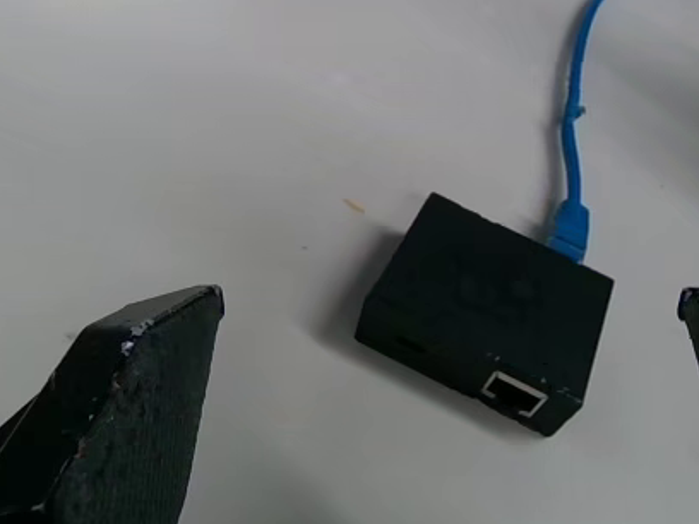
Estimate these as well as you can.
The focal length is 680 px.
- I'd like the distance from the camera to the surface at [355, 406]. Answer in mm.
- about 164mm
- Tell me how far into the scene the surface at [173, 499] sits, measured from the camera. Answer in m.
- about 0.083m
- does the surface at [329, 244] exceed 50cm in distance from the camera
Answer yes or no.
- no
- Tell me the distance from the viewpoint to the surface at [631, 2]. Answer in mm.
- about 319mm
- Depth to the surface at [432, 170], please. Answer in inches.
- about 8.6in
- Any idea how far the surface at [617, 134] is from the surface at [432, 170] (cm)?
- about 8.3cm
